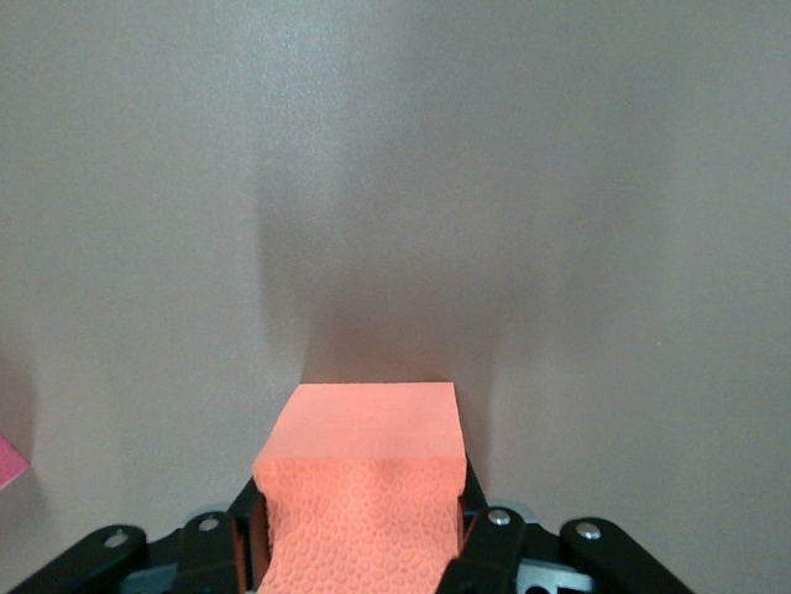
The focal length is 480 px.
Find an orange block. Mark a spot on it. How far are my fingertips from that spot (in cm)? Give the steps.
Where the fingertips would meet: at (366, 473), depth: about 16.4 cm
Orange block: at (361, 464), depth: about 12.3 cm
Forward = object depth - fingertip depth = 12.3 - 16.4 = -4.1 cm
Right of the fingertips: about 0.1 cm
Down from the fingertips: about -1.7 cm
Distance = sqrt(forward^2 + right^2 + down^2) = sqrt((-4.1)^2 + 0.1^2 + (-1.7)^2) = 4.4 cm
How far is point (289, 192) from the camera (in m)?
0.17
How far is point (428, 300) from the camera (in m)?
0.18
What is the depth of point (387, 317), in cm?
18.0
